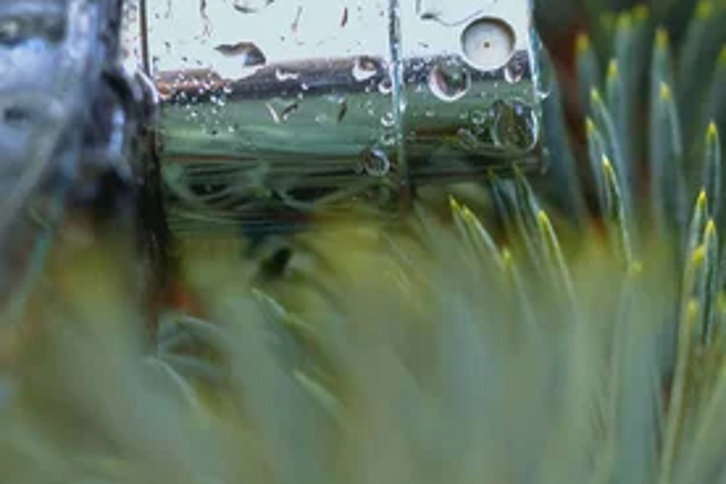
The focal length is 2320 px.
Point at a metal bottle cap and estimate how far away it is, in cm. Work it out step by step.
Position in the image: (330, 74)
Edge pixels: (151, 80), (535, 74)
Size in pixels = sqrt((535 - 151)^2 + (80 - 74)^2) = 384 px
Real size ≈ 2.4 cm
Distance = focal length * real size / size in pixels = 2320 * 2.4 / 384 = 14.5 cm
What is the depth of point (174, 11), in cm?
14.1
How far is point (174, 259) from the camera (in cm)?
14.9
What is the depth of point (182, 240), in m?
0.148
